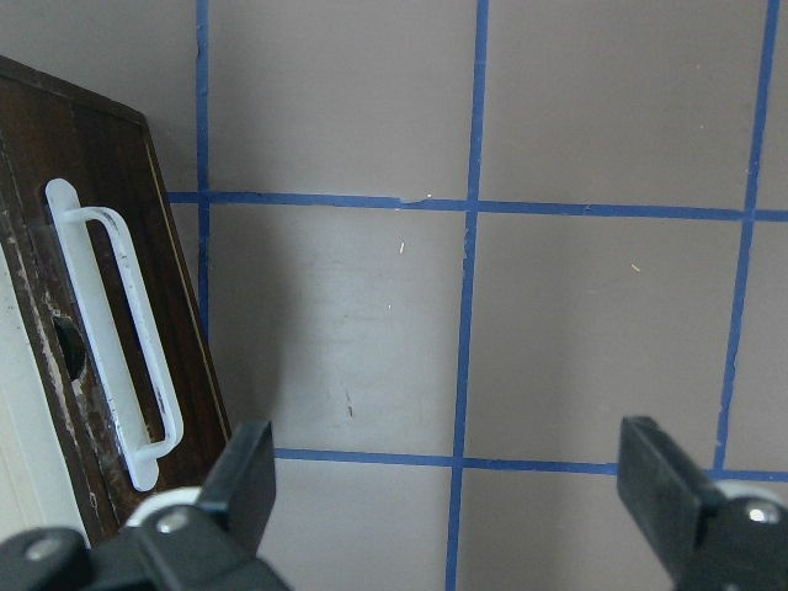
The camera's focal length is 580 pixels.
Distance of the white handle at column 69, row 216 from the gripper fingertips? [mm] 297 mm.
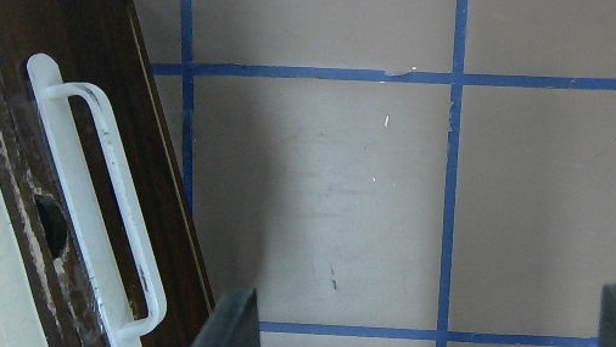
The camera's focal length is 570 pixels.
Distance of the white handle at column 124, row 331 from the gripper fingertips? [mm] 276 mm.
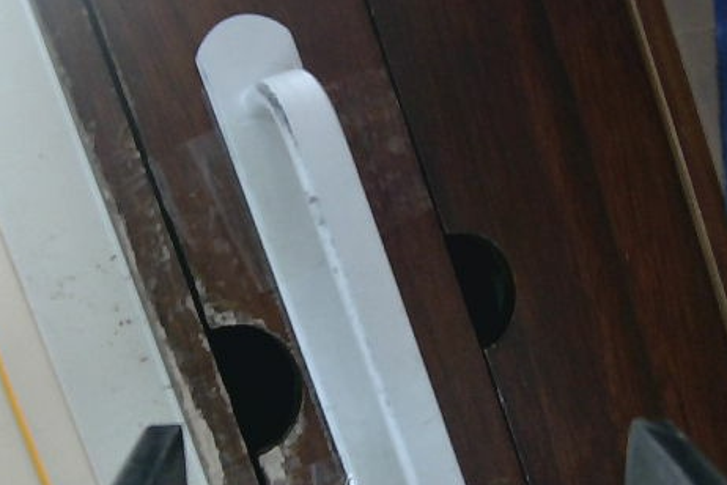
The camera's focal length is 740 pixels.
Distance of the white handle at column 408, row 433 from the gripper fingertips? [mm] 30 mm.
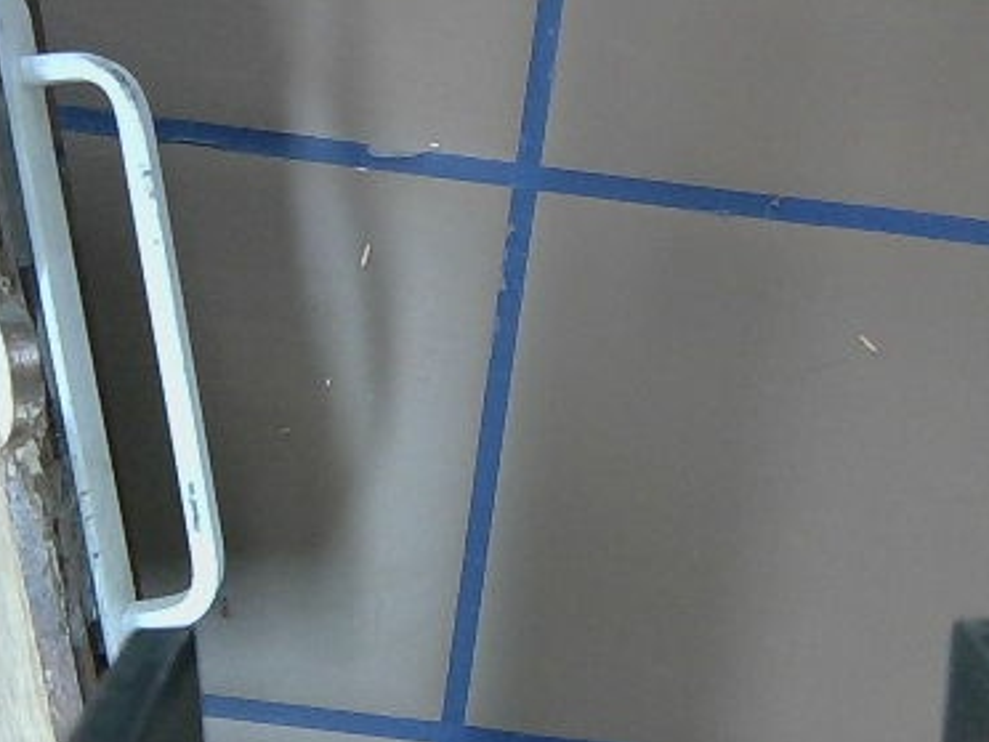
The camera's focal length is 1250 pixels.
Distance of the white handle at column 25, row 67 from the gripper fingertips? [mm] 248 mm.
